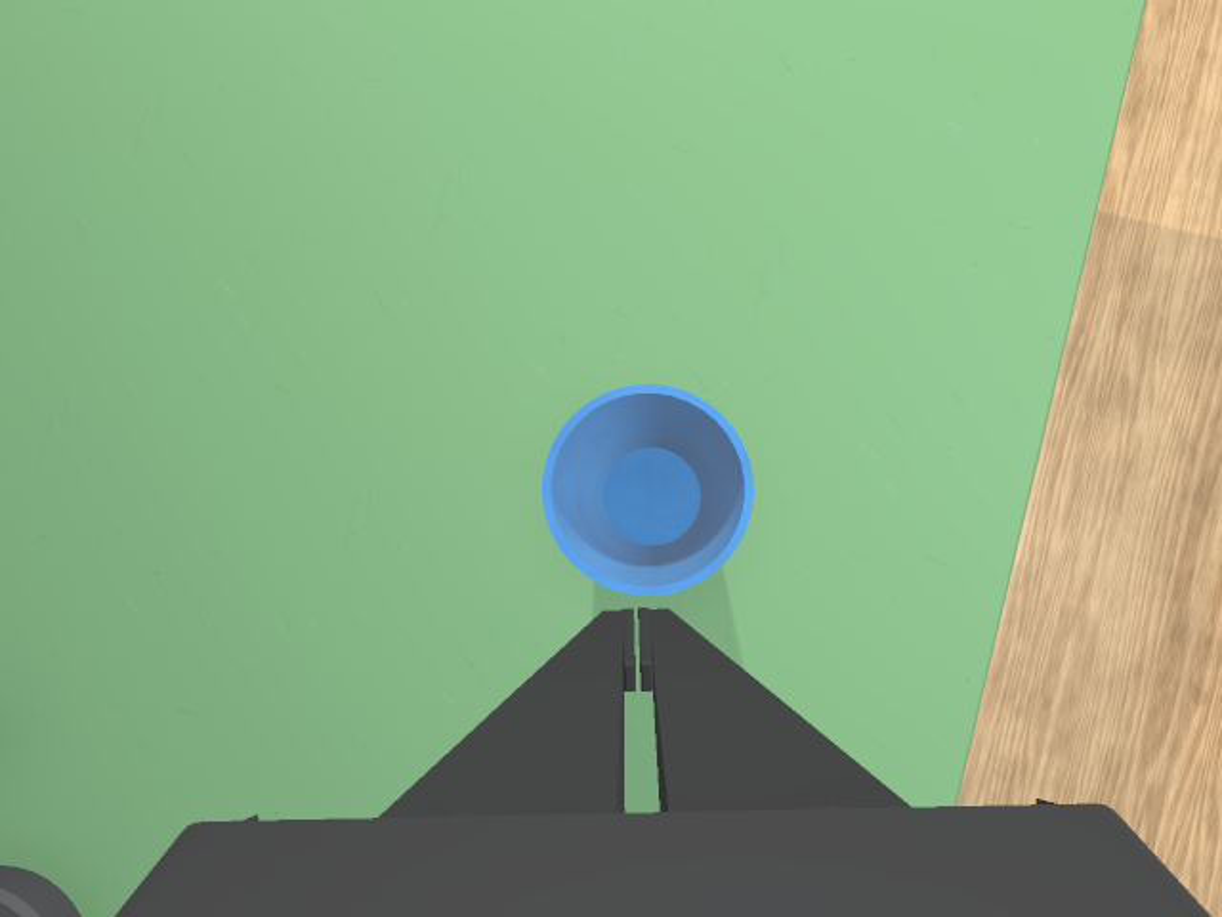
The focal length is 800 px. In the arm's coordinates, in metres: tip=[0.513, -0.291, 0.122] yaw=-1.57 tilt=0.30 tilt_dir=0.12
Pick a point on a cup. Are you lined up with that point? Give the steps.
Cup: pixel (648, 490)
Spot straight below the gripper: (646, 581)
Offset right in the image ≈ 0.000 m
Offset up in the image ≈ 0.034 m
Image right, in the arm's axes = (cos(yaw), sin(yaw)) = (cos(-1.57), sin(-1.57)) = (0.001, -1.000)
Image up, in the arm's axes = (-sin(yaw), cos(yaw)) = (1.000, 0.001)
Move = offset right × image right + offset up × image up = 0.000 × (0.001, -1.000) + 0.034 × (1.000, 0.001) = (0.034, 0.000) m
Target = tip + move = (0.513, -0.291) + (0.034, 0.000) = (0.547, -0.291) m
Length of the move = √(0.034² + 0.000²) = 0.034 m
Lined up (within 0.02 m)? 0.034 ≥ 0.02, so no
